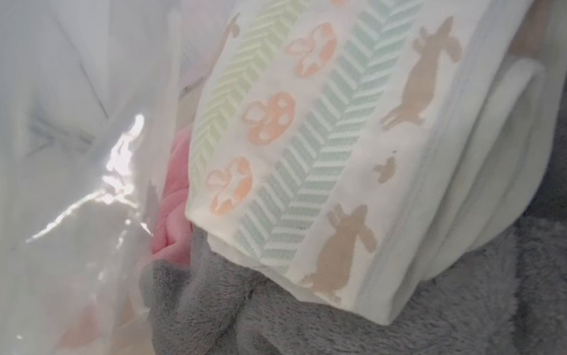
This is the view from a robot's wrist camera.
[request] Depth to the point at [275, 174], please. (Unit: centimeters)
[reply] 17.2 centimeters
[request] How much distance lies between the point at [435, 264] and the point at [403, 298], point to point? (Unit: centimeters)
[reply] 1.6 centimeters
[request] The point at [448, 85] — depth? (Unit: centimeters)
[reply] 14.6 centimeters
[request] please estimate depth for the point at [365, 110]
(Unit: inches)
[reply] 6.4 inches
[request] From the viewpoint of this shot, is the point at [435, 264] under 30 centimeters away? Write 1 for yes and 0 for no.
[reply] 1
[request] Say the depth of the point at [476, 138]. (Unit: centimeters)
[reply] 14.1 centimeters
